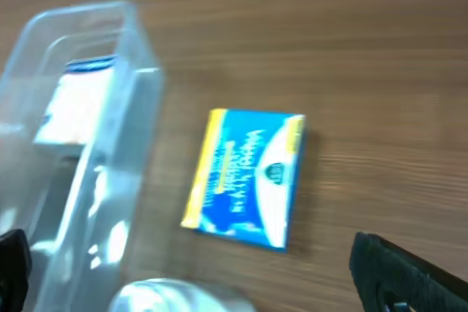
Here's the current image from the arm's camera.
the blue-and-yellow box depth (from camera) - 266mm
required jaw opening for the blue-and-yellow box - 81mm
